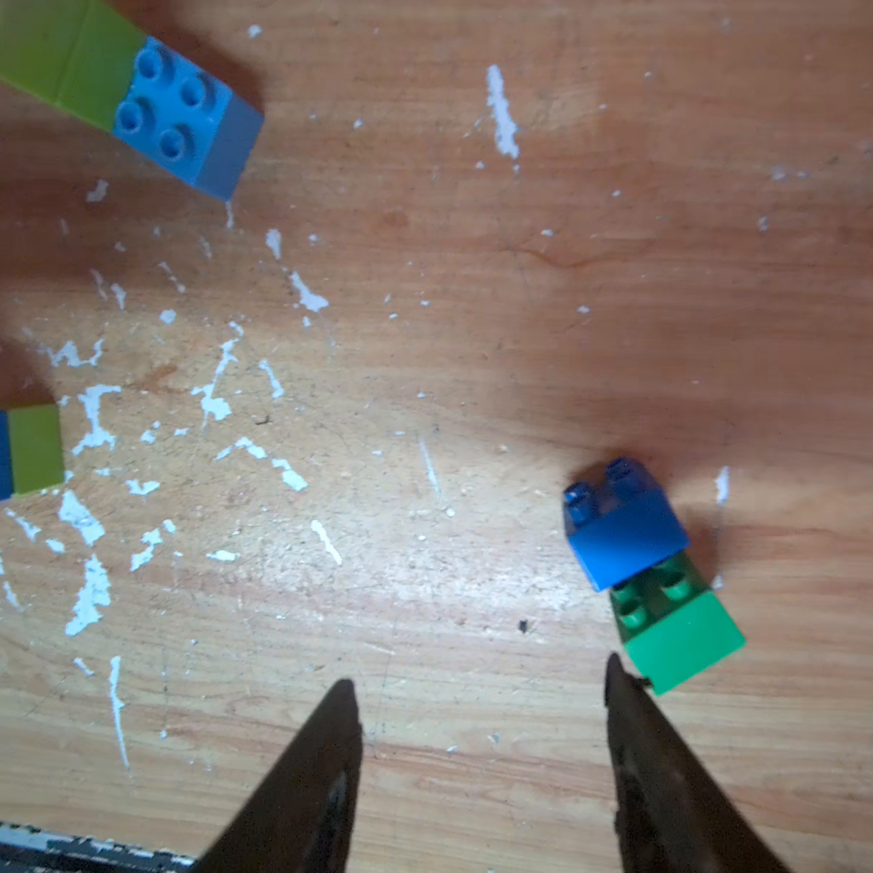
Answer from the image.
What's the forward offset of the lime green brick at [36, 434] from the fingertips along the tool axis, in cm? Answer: 10.8
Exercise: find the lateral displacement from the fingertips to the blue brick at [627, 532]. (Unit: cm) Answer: right: 4.2
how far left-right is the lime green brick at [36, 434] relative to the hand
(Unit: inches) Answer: left: 7.1
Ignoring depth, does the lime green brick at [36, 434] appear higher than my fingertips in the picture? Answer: yes
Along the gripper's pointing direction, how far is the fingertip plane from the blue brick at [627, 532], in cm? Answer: 5.5
